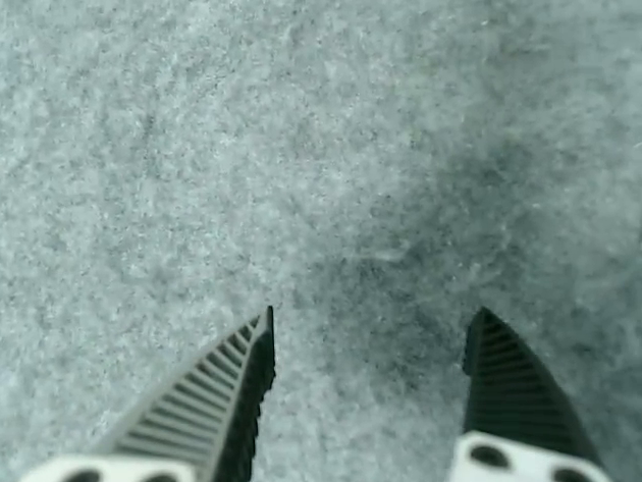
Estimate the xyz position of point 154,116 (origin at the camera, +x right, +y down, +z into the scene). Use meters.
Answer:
(-0.066, -0.049, 0.181)

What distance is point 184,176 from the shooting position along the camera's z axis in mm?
175

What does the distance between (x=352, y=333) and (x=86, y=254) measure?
10.9cm

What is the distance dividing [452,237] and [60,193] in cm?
15.4

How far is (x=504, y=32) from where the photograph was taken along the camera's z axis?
155 millimetres

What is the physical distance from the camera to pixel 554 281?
0.463ft

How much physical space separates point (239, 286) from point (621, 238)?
0.123 meters

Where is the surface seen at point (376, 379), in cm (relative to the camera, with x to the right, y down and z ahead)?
(1.8, 4.5, 14.9)

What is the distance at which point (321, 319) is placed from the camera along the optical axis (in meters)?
0.156

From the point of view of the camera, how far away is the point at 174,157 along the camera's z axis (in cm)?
17.7

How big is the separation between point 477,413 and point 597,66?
12.2 cm

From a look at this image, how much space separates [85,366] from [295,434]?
0.085 m

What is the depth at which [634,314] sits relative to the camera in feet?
0.443

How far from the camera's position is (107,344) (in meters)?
0.174

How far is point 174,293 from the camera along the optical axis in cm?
17.0

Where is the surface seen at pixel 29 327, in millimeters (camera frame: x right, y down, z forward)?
(-116, 34, 183)

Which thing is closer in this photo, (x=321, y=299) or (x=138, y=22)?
(x=321, y=299)

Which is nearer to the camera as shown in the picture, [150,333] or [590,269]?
[590,269]

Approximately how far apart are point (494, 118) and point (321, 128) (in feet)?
0.192

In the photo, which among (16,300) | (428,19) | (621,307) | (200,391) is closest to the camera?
(200,391)

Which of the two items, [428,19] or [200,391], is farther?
[428,19]

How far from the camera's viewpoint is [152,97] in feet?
0.600

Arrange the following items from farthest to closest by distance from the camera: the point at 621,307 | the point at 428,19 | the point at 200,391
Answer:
1. the point at 428,19
2. the point at 621,307
3. the point at 200,391
